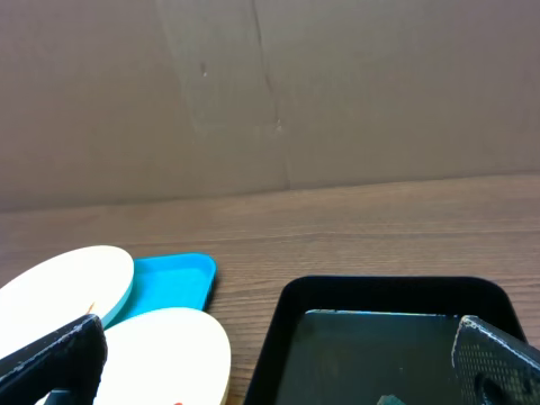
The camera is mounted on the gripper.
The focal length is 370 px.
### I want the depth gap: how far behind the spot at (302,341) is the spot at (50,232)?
About 0.367 metres.

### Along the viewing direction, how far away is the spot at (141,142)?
The depth is 0.681 metres.

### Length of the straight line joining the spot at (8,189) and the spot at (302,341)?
0.804 metres

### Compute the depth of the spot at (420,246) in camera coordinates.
Depth: 0.429 metres.

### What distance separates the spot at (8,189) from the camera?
0.823 metres.

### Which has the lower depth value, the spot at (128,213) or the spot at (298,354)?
The spot at (298,354), I think.

